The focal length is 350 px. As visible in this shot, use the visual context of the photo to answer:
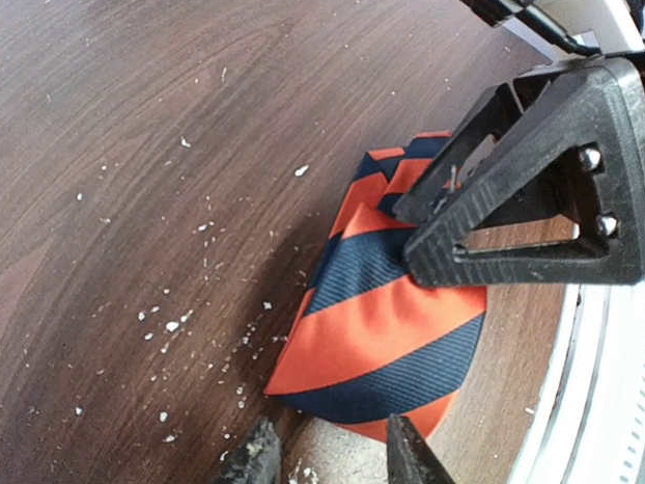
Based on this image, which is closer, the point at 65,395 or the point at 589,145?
the point at 589,145

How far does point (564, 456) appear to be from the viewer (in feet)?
0.471

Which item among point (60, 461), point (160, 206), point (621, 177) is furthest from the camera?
point (160, 206)

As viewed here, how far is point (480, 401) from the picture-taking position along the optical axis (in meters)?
0.152

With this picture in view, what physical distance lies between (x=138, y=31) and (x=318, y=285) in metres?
0.261

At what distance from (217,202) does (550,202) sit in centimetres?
15.6

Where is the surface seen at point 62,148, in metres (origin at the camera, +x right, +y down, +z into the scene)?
(-0.158, -0.058, 0.167)

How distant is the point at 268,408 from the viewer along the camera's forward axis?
13.5cm

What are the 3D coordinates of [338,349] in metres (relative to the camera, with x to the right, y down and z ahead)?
(0.005, 0.032, 0.100)

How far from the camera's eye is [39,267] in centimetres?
13.8

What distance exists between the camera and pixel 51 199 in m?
0.153

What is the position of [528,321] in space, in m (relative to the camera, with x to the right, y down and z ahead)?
(0.120, 0.046, 0.176)

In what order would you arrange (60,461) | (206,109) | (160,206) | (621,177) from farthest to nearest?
(206,109)
(160,206)
(60,461)
(621,177)

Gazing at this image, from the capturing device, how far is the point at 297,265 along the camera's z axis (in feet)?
0.541

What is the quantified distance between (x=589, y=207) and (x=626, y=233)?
0.014 metres

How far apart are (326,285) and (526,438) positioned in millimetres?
149

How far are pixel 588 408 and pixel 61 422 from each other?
0.954 feet

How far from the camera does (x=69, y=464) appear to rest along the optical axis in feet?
0.344

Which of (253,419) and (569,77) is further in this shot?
(253,419)

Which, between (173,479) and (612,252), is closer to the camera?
(612,252)

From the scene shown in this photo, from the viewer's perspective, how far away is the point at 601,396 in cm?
16.2

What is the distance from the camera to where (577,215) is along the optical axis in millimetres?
94

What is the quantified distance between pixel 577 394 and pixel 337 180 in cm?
19.8
